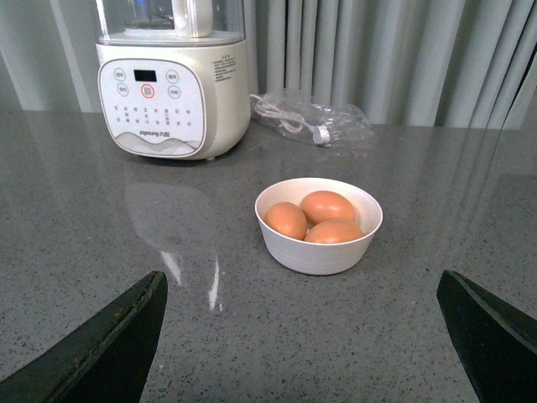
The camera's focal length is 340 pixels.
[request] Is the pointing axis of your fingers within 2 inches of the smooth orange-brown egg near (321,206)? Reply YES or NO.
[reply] NO
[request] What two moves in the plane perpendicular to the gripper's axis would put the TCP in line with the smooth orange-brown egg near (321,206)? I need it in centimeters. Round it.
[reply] right by 4 centimeters, then down by 10 centimeters
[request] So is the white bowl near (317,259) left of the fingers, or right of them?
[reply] right
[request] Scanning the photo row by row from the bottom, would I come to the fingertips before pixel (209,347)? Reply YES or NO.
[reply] NO
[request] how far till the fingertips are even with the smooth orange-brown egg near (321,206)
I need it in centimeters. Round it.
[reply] ~21 centimeters
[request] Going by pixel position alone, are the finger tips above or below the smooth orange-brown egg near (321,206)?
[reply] below
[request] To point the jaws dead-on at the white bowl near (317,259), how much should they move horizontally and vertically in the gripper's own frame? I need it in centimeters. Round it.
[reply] right by 3 centimeters, then down by 11 centimeters
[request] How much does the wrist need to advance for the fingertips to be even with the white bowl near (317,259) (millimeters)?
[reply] ~143 millimeters
